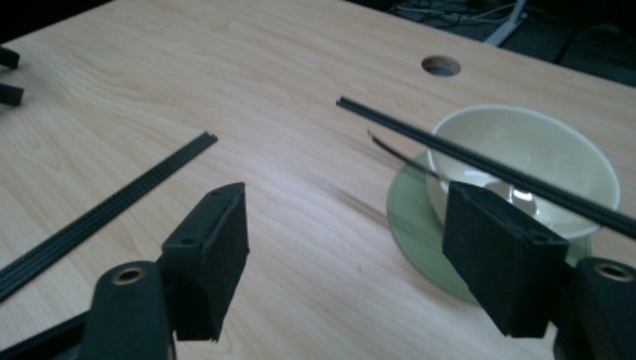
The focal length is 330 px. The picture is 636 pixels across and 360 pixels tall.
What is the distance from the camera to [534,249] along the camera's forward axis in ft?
0.211

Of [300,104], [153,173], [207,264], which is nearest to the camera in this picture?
[207,264]

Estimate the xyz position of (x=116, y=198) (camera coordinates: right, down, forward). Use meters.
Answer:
(-0.185, 0.018, 0.299)

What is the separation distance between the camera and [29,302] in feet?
0.799

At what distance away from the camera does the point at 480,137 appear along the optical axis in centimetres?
27.2

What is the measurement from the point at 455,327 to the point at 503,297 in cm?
17.9

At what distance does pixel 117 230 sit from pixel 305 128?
202mm

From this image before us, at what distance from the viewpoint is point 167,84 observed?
1.346 feet

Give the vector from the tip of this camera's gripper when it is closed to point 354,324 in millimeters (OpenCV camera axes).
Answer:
(17, 95, 115)

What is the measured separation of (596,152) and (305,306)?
9.15 inches

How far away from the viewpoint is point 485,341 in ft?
0.717

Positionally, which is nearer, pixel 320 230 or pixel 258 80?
pixel 320 230

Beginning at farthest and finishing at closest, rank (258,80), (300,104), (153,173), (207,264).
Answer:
1. (258,80)
2. (300,104)
3. (153,173)
4. (207,264)

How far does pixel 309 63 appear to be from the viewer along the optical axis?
1.409 ft

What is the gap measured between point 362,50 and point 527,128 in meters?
0.255

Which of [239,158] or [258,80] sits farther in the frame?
[258,80]

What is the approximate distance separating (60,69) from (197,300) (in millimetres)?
526

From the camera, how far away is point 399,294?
239 millimetres

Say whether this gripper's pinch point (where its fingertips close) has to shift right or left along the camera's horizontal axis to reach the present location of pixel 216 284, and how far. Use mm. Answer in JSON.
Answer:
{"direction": "left", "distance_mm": 31}

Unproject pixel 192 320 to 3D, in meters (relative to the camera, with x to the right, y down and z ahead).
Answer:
(-0.027, 0.030, 0.069)

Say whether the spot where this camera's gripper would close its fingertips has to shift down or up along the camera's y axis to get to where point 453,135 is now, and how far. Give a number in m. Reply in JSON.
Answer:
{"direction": "up", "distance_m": 0.042}

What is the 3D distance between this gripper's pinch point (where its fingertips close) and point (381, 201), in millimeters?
185

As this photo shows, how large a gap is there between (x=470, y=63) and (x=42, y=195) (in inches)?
19.70

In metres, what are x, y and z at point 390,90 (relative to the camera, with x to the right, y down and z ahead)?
(0.088, -0.107, 0.390)

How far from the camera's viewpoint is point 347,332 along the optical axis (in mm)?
225

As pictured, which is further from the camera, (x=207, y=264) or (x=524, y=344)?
(x=524, y=344)

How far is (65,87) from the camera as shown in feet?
1.361
